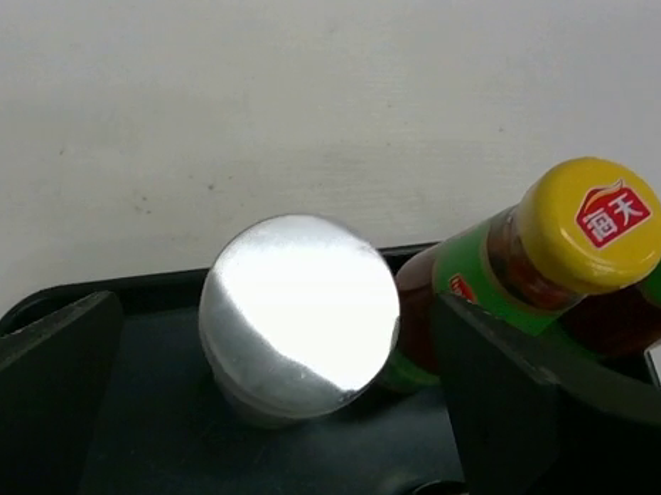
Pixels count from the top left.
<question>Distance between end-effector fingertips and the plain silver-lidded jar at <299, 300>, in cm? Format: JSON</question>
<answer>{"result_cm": 1.2}</answer>
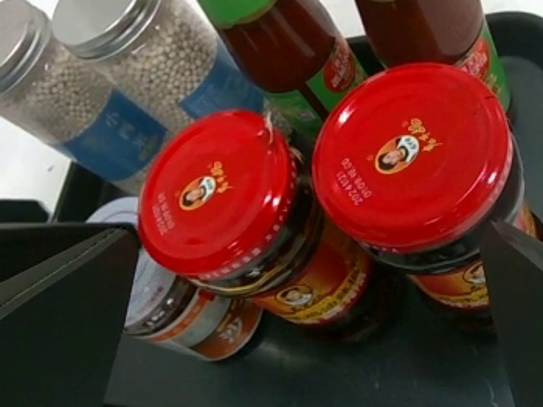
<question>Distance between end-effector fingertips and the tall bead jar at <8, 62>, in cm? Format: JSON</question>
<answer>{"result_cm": 22.5}</answer>
